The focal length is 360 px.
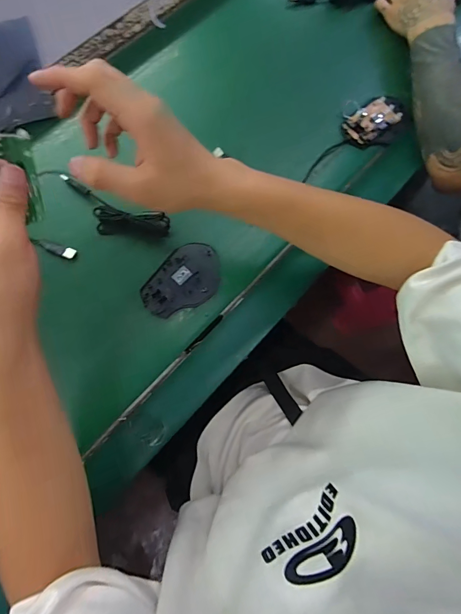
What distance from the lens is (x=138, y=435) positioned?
0.43 m

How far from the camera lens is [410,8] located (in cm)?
51.4

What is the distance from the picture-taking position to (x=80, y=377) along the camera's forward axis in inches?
18.05

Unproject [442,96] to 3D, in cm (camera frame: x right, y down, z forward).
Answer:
(28.7, -28.9, 47.3)

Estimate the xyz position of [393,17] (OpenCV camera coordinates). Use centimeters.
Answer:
(26.3, -47.0, 53.9)

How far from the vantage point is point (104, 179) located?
9.58 inches

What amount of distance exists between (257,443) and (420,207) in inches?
22.41

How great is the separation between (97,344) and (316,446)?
28.7cm

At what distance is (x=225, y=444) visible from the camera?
0.54 m

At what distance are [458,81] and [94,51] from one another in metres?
0.54

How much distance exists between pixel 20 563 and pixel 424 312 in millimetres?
396

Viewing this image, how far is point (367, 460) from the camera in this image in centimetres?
32.5

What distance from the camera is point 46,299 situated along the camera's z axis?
443 millimetres

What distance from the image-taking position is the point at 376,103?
52.4 centimetres

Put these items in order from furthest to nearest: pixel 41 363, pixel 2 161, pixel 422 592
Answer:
pixel 41 363 > pixel 2 161 > pixel 422 592

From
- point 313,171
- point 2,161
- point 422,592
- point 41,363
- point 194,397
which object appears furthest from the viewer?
point 313,171

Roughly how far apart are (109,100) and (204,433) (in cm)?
46.8

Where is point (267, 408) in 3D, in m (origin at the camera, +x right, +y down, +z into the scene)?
(0.049, 0.137, 0.540)

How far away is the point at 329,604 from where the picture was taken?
0.840ft

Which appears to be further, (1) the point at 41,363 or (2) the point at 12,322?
(1) the point at 41,363

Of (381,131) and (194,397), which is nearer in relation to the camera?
(194,397)

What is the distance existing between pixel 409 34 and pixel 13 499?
0.77 metres

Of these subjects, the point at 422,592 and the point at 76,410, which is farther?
the point at 76,410
